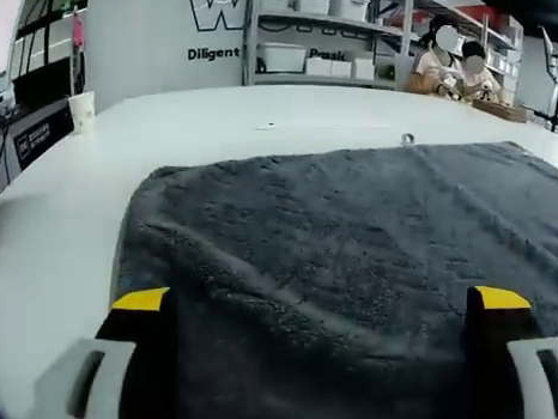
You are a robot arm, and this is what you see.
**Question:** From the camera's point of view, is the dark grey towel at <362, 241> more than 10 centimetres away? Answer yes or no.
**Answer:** yes

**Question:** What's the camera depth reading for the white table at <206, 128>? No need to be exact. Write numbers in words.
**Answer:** thirty-nine centimetres

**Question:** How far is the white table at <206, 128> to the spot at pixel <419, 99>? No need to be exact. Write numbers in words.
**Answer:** eighty-six centimetres

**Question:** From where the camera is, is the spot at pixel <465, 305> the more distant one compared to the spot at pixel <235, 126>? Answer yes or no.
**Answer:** no

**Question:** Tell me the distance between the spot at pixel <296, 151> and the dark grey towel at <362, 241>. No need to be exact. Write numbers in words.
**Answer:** seventeen centimetres

